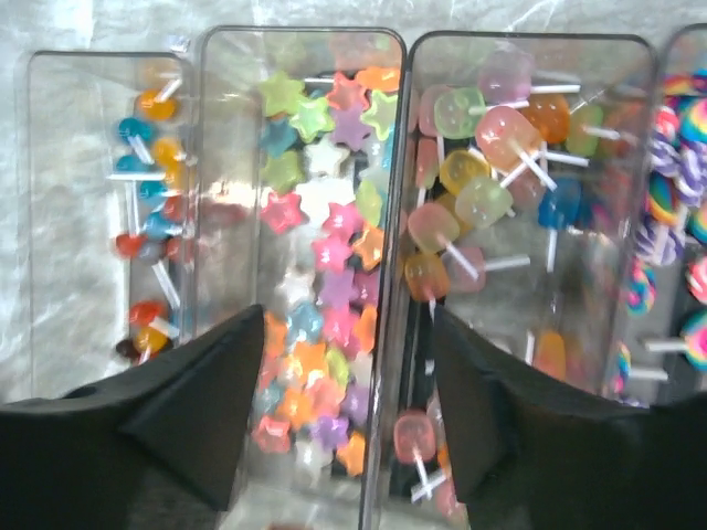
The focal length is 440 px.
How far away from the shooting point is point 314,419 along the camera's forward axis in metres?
0.22

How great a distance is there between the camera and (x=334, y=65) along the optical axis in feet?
0.65

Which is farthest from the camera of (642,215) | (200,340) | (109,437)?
(642,215)

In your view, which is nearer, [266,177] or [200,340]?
[200,340]

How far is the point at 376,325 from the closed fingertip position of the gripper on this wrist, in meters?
0.05

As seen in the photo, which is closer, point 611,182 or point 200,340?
point 200,340

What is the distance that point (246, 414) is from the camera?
0.13 metres

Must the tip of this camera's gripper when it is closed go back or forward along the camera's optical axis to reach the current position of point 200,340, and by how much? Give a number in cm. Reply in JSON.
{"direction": "back", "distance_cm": 4.1}

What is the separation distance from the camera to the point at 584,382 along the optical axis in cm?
19.9

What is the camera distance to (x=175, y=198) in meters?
0.21

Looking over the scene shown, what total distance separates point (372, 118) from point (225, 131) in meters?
0.07

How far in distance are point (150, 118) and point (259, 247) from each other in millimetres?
87

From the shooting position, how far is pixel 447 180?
18.9 cm

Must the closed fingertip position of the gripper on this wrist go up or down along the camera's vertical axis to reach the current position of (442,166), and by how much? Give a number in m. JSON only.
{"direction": "up", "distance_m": 0.061}

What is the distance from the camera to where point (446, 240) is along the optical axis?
0.20 meters

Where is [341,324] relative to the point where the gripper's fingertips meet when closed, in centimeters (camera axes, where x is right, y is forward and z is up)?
(-0.4, 6.0, -1.1)

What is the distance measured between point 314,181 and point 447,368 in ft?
0.39

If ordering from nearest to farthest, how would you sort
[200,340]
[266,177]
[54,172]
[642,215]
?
[200,340], [642,215], [266,177], [54,172]

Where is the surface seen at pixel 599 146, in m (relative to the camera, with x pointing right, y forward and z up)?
(0.096, 0.175, 0.047)

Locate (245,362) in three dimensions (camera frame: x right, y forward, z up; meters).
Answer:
(-0.034, 0.127, -0.029)

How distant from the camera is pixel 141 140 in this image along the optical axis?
0.725 ft

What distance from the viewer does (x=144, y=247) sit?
0.22 metres

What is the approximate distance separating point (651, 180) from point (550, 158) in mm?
39

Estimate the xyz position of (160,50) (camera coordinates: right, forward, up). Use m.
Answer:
(-0.100, 0.215, 0.106)

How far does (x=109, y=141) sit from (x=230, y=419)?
18.3 centimetres

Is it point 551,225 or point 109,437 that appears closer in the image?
point 109,437

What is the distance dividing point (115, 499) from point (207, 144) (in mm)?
183
